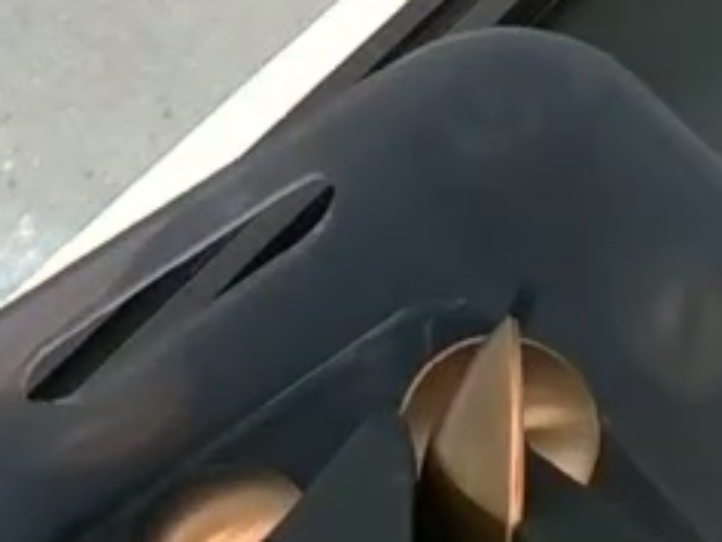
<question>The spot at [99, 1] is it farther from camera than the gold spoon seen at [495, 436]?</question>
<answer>yes</answer>
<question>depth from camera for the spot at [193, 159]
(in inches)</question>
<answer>That's 8.6 inches.</answer>
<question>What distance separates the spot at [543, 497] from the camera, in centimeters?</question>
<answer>About 8.3 centimeters.</answer>
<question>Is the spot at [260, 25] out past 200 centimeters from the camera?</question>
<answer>no</answer>
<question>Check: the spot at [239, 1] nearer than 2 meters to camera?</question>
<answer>yes</answer>
